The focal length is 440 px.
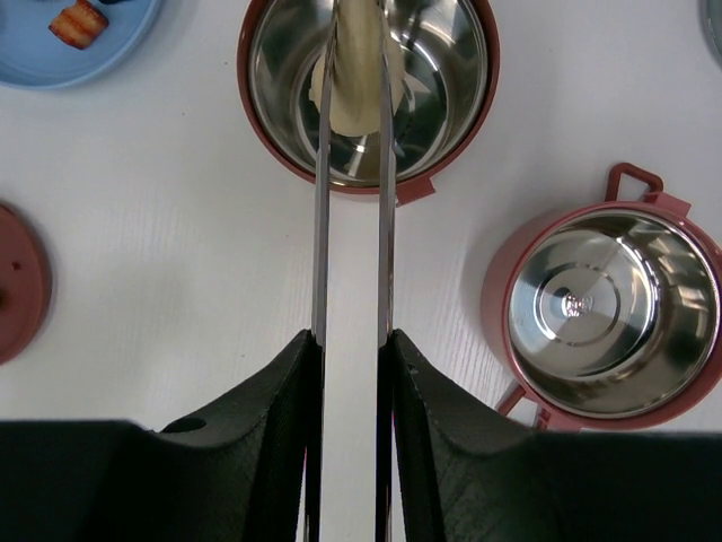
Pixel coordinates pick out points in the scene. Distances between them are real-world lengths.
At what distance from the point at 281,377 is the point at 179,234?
28.5 centimetres

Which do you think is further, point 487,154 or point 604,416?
point 487,154

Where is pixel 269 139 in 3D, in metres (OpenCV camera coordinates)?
(-0.052, -0.076, 0.248)

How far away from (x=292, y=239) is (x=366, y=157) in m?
0.084

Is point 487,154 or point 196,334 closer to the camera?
point 487,154

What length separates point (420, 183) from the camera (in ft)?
0.797

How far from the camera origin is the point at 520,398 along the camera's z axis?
33.8 cm

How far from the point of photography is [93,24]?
32.3 cm

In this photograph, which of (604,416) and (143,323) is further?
(143,323)

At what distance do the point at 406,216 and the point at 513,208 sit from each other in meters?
0.081

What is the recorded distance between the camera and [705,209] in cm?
32.5

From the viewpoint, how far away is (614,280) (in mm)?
325

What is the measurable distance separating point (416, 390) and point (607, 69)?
335mm

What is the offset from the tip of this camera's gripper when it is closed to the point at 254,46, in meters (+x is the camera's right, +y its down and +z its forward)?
(-0.057, -0.150, 0.102)

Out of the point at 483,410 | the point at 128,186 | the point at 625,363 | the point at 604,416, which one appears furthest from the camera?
the point at 128,186

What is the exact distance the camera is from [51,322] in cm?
35.9

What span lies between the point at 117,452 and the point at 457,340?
32.5 cm

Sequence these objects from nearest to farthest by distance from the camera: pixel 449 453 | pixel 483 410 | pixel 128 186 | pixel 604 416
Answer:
pixel 449 453 → pixel 483 410 → pixel 604 416 → pixel 128 186

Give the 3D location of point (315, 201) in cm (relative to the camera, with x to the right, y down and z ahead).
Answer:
(-3.4, -5.4, 32.7)

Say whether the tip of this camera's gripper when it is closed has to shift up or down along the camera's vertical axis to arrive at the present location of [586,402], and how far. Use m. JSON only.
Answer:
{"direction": "down", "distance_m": 0.068}

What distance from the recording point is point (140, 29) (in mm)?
313

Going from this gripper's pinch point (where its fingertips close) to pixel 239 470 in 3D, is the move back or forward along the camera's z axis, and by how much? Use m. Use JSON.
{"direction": "back", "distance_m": 0.100}

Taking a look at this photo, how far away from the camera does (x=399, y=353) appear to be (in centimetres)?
11.9

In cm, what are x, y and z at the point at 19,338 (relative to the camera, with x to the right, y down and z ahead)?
(-27.6, 5.1, 35.4)

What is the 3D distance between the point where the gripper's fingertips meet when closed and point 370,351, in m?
0.202

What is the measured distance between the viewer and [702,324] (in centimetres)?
28.2

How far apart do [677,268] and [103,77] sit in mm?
441
